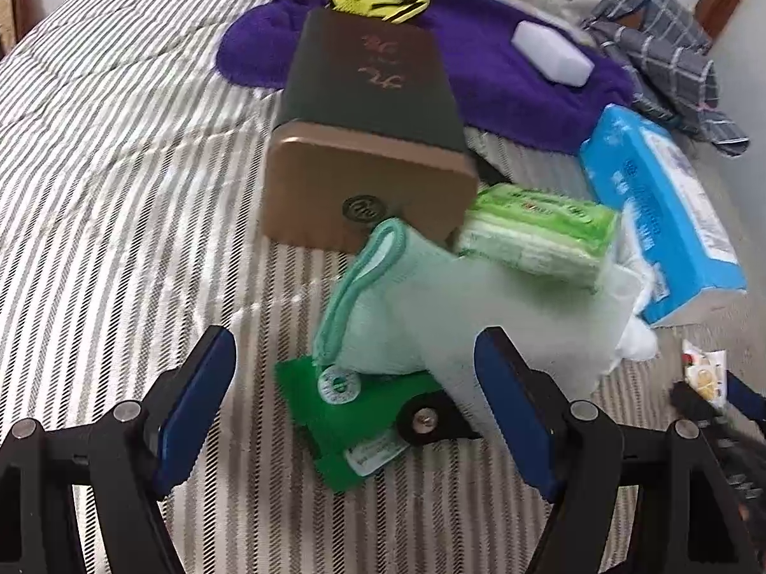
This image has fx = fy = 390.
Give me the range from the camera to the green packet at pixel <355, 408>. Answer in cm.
About 13.9 centimeters.
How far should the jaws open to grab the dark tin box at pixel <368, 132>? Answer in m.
About 0.074 meters.
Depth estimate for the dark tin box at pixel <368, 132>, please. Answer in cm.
About 13.6 centimeters.
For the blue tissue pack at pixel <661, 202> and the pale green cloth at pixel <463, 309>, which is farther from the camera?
The blue tissue pack.
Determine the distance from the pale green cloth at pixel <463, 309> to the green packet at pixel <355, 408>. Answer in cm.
About 5.8 centimeters.
